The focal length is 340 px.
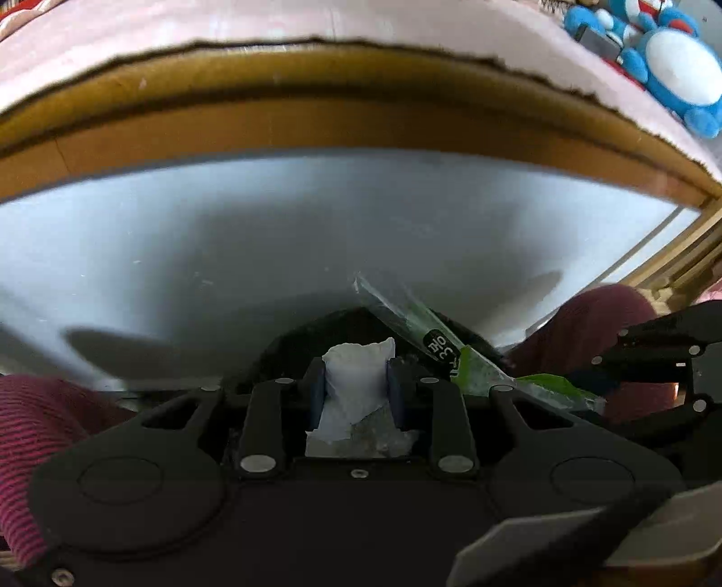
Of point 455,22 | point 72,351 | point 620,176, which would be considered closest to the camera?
point 455,22

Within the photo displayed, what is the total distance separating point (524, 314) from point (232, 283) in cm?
52.9

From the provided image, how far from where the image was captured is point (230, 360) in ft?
1.592

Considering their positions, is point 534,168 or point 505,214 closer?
point 534,168

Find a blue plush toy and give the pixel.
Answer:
(668,67)

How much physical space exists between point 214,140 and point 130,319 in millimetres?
280

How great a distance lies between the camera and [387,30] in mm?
111

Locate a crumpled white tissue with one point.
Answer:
(359,361)

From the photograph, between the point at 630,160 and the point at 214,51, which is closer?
the point at 214,51

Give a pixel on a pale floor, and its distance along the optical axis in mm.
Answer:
(226, 235), 247 mm

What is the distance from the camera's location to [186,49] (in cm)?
9.3

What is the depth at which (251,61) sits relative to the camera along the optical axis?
106 mm

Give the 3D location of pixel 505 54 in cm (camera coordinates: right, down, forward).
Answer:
(7.2, -11.3, 12.5)

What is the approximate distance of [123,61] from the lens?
86 millimetres

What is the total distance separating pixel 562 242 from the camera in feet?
1.218

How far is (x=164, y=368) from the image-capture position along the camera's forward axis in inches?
18.40

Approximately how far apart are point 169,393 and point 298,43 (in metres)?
0.647

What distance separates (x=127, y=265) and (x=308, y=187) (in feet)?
0.577

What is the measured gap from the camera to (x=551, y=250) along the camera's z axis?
0.383m

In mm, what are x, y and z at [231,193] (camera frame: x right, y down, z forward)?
(-85, -62, 211)

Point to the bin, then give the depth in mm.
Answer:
(343, 325), 332 mm

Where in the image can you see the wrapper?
(474, 365)
